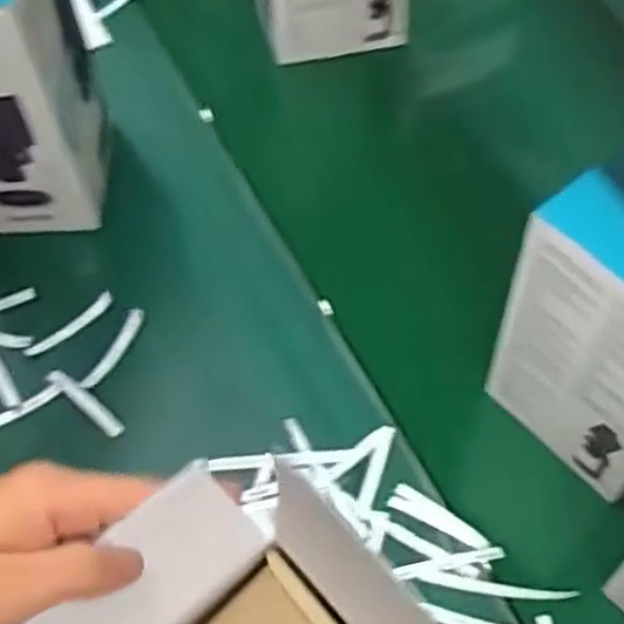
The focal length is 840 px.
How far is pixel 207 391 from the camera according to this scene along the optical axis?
0.801m

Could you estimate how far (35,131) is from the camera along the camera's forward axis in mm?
765

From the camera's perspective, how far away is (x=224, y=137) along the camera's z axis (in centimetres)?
110.1

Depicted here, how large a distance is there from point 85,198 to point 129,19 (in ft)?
1.136

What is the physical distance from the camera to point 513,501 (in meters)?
0.804

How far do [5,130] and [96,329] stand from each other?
0.586ft

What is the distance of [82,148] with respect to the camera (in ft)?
2.689

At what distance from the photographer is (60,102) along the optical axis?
2.560 feet

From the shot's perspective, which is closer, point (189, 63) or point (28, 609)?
point (28, 609)

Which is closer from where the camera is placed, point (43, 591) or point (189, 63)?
point (43, 591)

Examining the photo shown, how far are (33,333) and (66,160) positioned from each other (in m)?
0.157

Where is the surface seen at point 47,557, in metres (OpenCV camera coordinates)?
(-0.097, 0.092, 0.316)

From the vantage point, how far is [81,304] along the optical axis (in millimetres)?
803

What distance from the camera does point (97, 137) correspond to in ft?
2.802

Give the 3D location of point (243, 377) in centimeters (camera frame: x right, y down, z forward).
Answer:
(-6.3, 6.4, 80.6)

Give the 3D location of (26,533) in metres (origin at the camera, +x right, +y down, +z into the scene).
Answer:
(-0.105, 0.083, 0.317)

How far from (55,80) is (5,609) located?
56.0cm

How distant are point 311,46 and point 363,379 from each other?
0.417 metres

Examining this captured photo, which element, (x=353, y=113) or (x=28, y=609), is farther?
(x=353, y=113)

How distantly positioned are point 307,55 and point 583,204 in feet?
1.753

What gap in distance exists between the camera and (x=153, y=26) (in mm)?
1097
